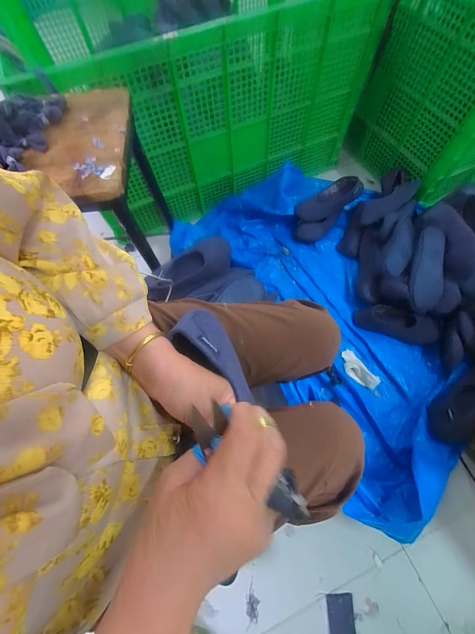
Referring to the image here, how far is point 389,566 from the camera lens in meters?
0.627

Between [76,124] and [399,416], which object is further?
[399,416]

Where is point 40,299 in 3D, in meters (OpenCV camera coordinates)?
(-0.134, -0.012, 0.171)

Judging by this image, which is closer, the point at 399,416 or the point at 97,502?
the point at 97,502

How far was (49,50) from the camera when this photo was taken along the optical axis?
90.9 cm

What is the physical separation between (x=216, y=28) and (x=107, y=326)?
737mm

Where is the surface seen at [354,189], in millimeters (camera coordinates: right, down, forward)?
(420, -456, 905)

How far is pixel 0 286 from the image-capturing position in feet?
0.479

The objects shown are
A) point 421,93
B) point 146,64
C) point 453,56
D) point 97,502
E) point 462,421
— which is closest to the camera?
point 97,502

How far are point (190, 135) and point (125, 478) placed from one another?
0.881m

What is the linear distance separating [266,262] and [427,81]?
2.468 feet

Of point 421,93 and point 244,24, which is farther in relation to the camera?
point 421,93

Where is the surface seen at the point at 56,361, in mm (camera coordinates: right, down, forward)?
(-116, 28, 162)

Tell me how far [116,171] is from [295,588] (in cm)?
99.3

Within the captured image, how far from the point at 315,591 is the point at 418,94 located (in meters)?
1.485

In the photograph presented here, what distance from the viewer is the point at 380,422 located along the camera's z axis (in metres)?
0.716

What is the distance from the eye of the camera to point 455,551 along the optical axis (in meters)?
0.632

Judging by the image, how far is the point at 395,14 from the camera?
0.755 metres

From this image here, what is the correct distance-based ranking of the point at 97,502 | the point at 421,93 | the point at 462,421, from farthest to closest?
1. the point at 421,93
2. the point at 462,421
3. the point at 97,502

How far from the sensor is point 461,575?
2.005 feet

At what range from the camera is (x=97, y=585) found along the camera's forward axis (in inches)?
8.81

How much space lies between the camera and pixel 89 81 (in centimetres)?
54.8

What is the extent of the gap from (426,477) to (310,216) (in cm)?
86.3
